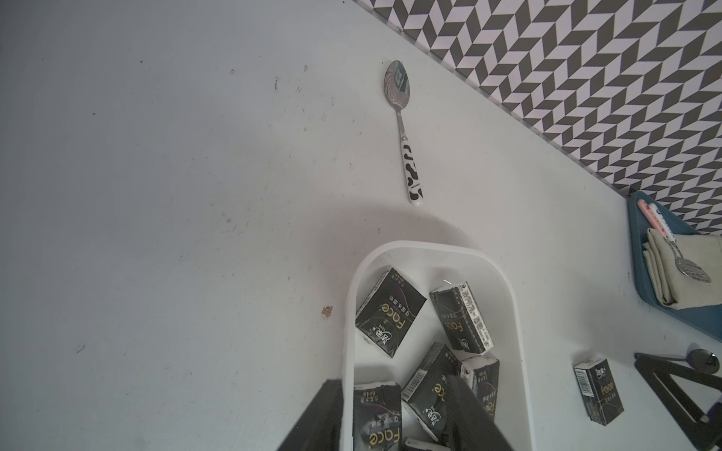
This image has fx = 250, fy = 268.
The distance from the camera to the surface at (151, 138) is 225 millimeters.
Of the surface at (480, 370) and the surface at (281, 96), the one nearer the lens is the surface at (480, 370).
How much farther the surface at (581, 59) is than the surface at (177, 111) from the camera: 138 millimeters.
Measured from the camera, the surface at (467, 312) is 250 millimeters away.
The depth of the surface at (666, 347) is 444 millimeters.
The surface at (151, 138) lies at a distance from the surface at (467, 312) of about 329 millimeters.
